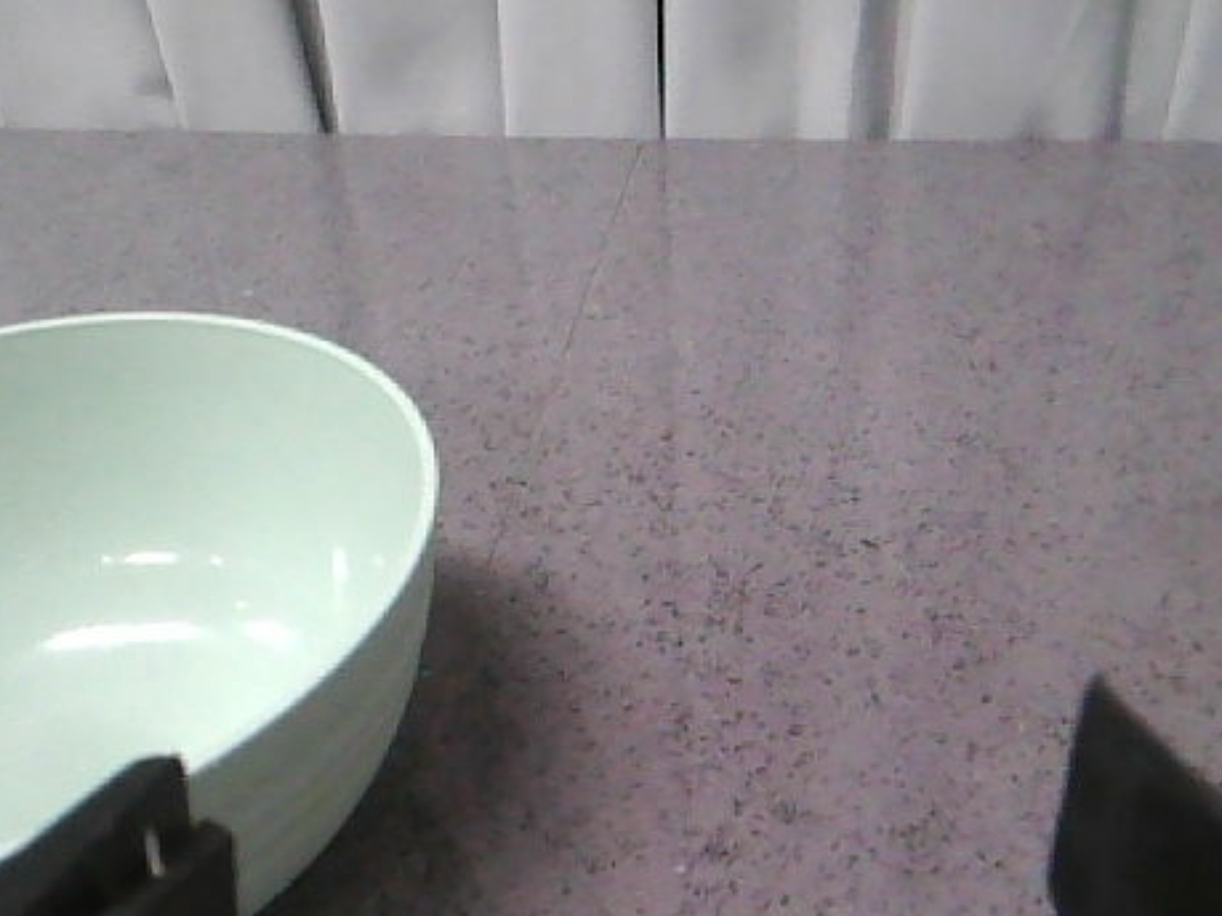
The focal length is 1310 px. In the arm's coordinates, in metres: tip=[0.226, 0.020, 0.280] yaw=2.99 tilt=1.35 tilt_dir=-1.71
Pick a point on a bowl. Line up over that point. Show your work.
Bowl: pixel (67, 549)
Where the gripper would land: below the image
Gap right in the image ≈ -0.169 m
Gap up in the image ≈ 0.226 m
Image right, in the arm's axes = (cos(yaw), sin(yaw)) = (cos(2.99), sin(2.99)) = (-0.989, 0.151)
Image up, in the arm's axes = (-sin(yaw), cos(yaw)) = (-0.151, -0.989)
Move = gap right · image right + gap up · image up = -0.169 · (-0.989, 0.151) + 0.226 · (-0.151, -0.989) = (0.133, -0.249) m
New position = tip + move = (0.226, 0.020) + (0.133, -0.249) = (0.359, -0.229) m
Length of the move = √(0.133² + (-0.249)²) = 0.282 m
Lined up to begin with (within 0.02 m)? 0.282 ≥ 0.02, so no
